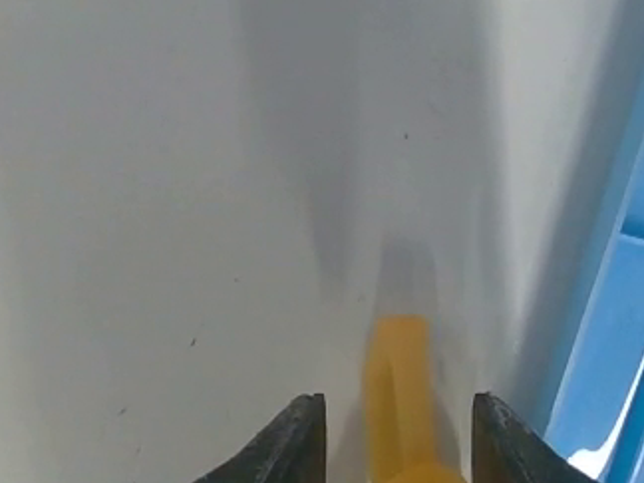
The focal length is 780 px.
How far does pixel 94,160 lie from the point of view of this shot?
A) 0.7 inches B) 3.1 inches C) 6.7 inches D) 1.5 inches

C)

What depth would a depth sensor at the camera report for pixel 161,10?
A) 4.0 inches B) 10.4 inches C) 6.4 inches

C)

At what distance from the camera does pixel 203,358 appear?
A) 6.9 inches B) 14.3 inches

A)

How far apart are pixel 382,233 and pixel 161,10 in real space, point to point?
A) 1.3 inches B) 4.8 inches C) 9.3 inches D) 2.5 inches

D)

